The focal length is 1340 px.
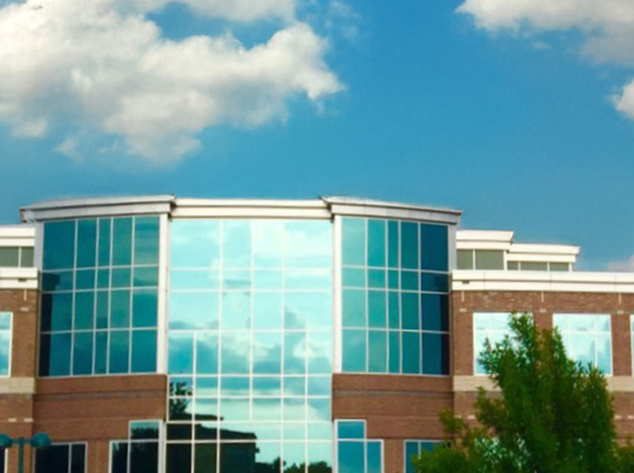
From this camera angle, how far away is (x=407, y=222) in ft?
174

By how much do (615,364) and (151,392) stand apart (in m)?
18.3

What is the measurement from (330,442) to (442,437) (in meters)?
4.59

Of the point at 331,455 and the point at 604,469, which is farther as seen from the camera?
the point at 331,455

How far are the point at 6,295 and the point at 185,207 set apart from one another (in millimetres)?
7746

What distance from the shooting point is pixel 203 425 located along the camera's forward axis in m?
50.6

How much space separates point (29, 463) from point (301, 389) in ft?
35.4

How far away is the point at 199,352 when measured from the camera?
168ft

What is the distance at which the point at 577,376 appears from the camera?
31610 mm

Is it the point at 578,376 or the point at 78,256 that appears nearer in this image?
the point at 578,376

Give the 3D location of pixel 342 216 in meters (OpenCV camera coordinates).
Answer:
(0.98, -0.79, 52.29)

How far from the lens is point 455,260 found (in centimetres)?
5372

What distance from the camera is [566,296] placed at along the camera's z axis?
53.3 m

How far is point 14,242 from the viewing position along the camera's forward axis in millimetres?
56322

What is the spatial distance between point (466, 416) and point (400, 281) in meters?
5.86

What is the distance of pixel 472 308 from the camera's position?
52.6m

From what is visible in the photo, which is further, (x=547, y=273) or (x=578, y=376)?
(x=547, y=273)

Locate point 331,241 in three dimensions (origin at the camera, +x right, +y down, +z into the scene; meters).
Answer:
(0.55, 0.19, 52.40)

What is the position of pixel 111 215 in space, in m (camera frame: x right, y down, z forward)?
(-8.02, -0.82, 52.49)

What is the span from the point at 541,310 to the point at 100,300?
57.0 feet

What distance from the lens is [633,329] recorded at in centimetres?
5336
